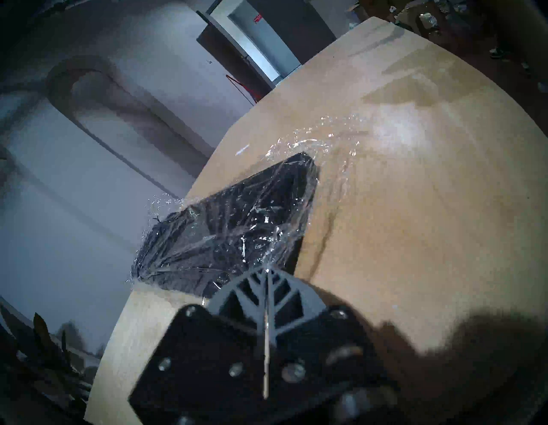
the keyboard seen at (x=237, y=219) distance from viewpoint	18.3 cm.
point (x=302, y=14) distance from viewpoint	286.0 cm.
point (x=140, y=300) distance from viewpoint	33.2 cm.
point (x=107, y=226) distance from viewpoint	128.7 cm.
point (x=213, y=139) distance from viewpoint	227.9 cm.
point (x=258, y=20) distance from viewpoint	448.3 cm.
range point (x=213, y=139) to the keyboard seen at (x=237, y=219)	232.8 cm.
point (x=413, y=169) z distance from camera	12.0 cm.
